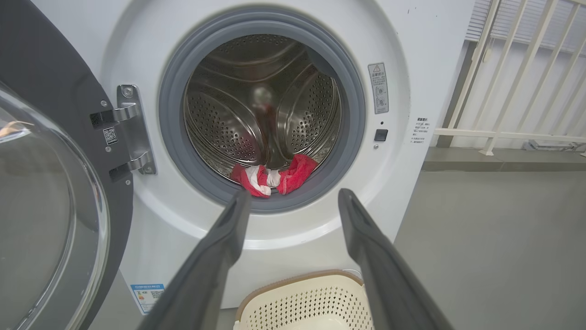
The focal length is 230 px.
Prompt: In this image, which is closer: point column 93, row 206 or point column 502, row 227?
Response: point column 93, row 206

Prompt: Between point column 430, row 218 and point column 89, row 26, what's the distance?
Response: 1.241 meters

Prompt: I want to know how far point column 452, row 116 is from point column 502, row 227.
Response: 0.724 meters

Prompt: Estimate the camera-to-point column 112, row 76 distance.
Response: 0.296 meters

